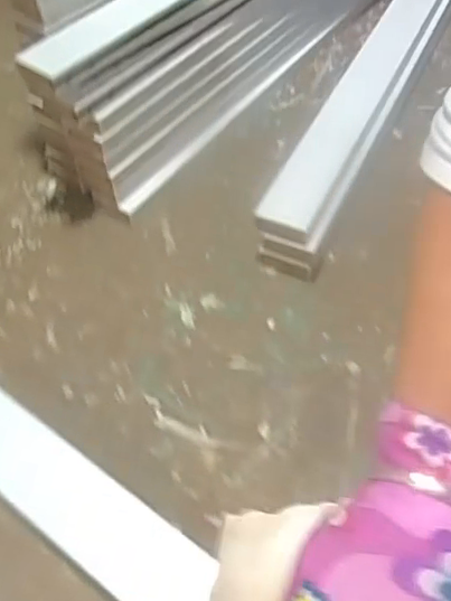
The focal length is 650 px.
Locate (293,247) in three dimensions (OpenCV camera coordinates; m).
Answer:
(0.048, -0.037, 0.452)

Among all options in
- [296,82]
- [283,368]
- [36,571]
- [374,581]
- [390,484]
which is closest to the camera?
[374,581]

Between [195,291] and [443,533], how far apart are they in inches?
9.50

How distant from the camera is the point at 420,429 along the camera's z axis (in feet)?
1.010

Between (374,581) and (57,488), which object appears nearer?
(374,581)

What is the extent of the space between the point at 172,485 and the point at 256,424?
0.059 meters

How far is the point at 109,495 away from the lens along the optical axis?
1.237ft

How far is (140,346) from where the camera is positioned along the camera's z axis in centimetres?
45.2

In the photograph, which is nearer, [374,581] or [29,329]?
[374,581]

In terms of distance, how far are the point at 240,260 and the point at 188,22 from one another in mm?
189

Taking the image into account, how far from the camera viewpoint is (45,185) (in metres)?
0.551

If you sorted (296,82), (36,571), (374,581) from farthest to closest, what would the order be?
(296,82)
(36,571)
(374,581)

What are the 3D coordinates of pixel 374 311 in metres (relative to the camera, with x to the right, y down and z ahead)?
(0.103, 0.007, 0.453)

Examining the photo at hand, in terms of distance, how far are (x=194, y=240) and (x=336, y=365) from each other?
0.148m

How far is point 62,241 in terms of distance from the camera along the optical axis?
1.684ft

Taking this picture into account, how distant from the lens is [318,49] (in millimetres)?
637

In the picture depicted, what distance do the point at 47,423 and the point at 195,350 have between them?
0.329 feet

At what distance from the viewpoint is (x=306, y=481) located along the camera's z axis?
1.275ft

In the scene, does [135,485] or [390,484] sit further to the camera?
[135,485]

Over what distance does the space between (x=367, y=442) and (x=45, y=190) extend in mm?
329

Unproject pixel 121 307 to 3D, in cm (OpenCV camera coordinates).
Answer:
(-7.3, 0.3, 47.2)

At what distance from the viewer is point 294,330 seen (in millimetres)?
450

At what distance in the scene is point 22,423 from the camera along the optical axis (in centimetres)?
40.6
